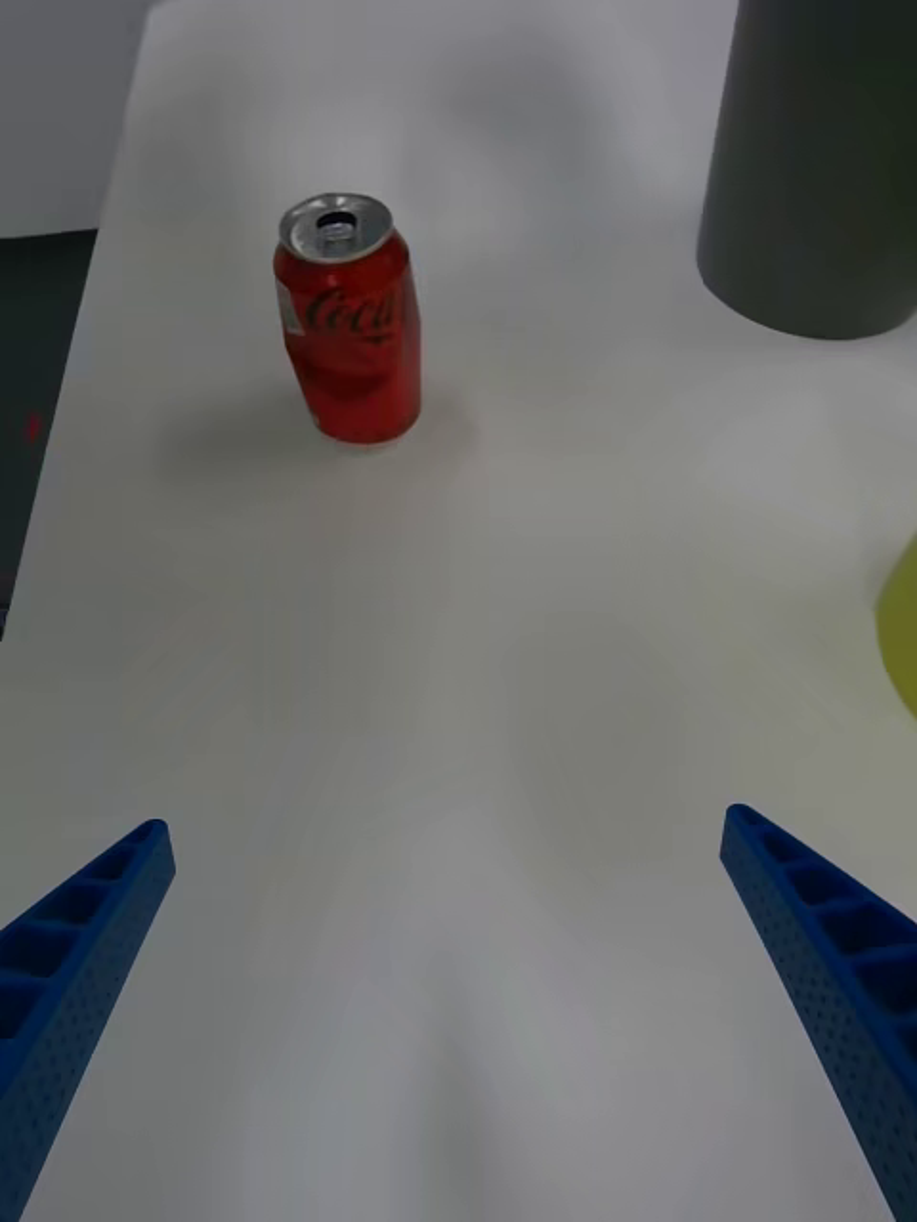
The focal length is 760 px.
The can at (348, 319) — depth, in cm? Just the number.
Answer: 36
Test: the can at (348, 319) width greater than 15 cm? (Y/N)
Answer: N
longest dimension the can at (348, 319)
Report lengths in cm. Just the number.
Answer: 13
